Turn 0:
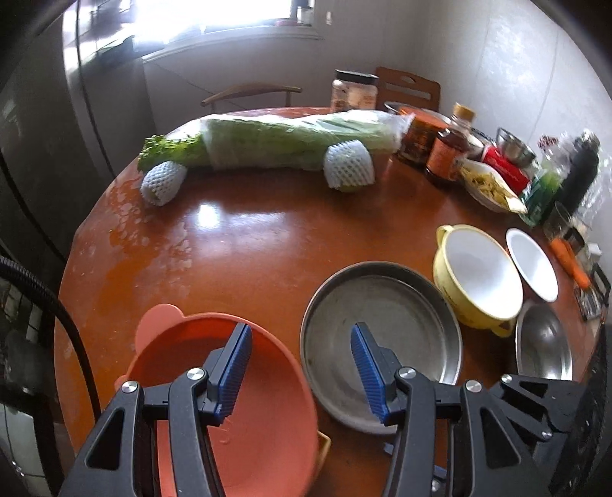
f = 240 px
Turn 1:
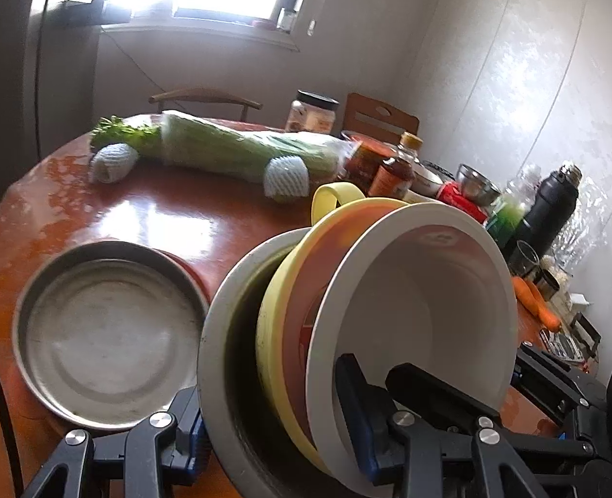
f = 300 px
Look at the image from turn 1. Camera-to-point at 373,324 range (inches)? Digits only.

4.9

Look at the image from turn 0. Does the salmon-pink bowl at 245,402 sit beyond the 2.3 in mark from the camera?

yes

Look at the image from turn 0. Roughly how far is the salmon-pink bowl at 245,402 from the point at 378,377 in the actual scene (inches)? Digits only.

4.2

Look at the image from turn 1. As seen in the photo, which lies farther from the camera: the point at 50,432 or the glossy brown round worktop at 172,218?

glossy brown round worktop at 172,218

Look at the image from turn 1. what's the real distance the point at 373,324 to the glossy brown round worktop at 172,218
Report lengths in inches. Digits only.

11.2

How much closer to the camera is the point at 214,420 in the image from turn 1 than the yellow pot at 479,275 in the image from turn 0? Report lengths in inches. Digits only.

5.8

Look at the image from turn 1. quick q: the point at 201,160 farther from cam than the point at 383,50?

no

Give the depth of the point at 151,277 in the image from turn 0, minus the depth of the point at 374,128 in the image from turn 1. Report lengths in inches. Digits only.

-44.0

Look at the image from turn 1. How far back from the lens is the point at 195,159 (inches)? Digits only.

16.0

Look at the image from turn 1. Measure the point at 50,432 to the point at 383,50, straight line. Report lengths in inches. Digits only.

69.4

